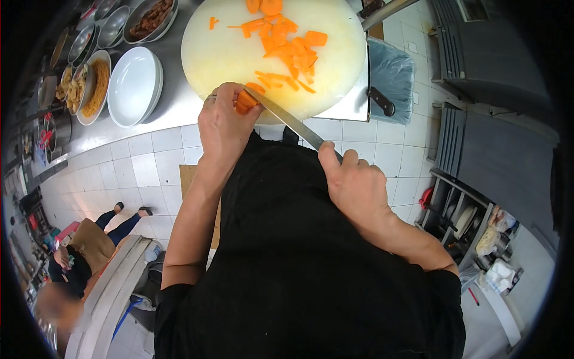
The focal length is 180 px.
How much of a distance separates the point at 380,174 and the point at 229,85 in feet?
0.83

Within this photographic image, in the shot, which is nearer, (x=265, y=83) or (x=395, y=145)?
(x=265, y=83)

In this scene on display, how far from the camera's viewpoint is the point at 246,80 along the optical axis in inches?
11.31

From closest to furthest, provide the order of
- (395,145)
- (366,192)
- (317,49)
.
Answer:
1. (366,192)
2. (317,49)
3. (395,145)

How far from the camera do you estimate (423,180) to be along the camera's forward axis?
1349mm

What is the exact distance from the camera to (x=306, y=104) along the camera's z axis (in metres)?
0.31

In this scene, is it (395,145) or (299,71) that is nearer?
(299,71)

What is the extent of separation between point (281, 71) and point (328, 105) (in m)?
0.11

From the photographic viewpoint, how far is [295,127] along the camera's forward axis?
0.28 meters

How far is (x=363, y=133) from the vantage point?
121.7 cm

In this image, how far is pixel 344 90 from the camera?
11.80 inches

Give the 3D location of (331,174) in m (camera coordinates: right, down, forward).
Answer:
(0.067, -0.022, 0.252)

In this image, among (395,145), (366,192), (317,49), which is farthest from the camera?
(395,145)

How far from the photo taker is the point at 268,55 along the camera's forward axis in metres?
0.27

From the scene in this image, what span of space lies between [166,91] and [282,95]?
0.31 m

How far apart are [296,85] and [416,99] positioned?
4.751ft

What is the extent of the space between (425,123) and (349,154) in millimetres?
1555

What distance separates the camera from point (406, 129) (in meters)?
1.21

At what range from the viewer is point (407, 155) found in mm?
1276

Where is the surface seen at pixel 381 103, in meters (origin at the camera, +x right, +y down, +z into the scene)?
(0.220, -0.196, 0.340)

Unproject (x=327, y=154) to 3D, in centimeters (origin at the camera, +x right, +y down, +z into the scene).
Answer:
(6.2, -5.1, 25.4)

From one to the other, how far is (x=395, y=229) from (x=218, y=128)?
291 millimetres

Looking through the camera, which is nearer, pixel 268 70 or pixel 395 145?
pixel 268 70
